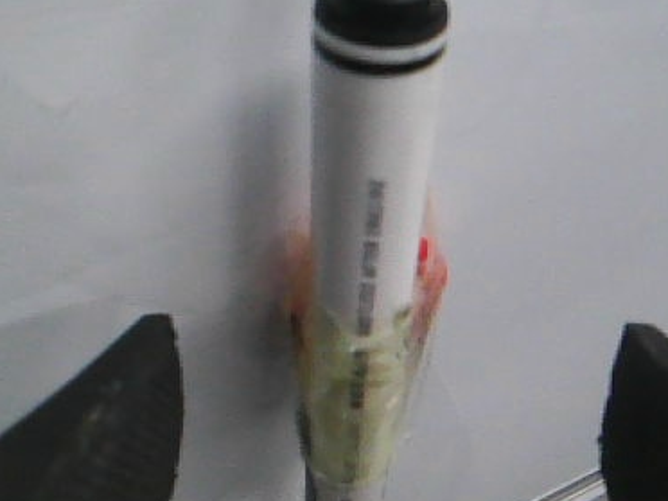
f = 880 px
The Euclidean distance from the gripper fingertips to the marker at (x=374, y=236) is 2.0 centimeters.
